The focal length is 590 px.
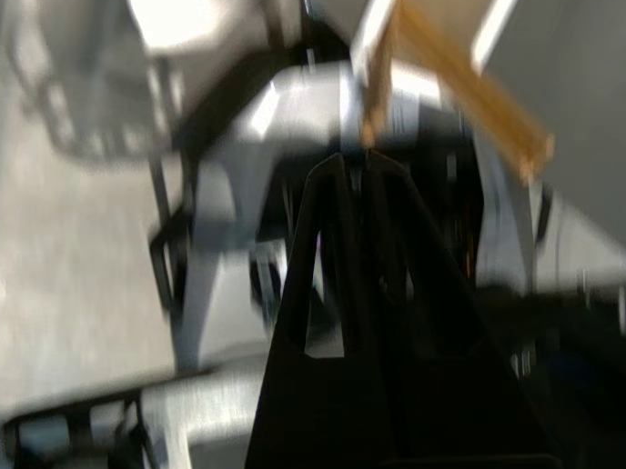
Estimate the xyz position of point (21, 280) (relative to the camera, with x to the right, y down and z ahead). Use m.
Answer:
(-0.499, 0.077, 1.003)

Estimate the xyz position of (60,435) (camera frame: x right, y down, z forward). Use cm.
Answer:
(-19.4, 15.3, 45.5)

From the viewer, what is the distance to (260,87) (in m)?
0.711

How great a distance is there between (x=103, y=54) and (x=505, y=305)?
68.0cm

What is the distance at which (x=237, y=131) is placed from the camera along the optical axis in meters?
0.697

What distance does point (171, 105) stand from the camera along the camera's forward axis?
890 mm

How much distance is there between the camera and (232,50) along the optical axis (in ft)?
2.844

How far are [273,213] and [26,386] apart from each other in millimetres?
695

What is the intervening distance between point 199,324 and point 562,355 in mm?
521

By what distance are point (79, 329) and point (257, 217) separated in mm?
525

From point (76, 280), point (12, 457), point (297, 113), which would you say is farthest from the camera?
point (76, 280)

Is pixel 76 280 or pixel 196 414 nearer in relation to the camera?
pixel 196 414

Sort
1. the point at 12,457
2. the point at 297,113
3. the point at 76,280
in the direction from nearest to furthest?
the point at 12,457 < the point at 297,113 < the point at 76,280

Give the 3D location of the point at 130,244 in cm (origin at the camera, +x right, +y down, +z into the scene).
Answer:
(-31.5, 1.6, 100.9)

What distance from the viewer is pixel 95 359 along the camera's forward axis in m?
1.122

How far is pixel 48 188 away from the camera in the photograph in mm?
929

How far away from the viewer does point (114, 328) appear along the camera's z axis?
1095 mm

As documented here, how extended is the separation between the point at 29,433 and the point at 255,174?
0.377 meters

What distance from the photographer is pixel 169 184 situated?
38.12 inches

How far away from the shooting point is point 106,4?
82.9 cm

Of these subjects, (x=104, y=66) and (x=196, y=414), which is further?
(x=104, y=66)

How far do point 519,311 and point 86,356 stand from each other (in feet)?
2.897
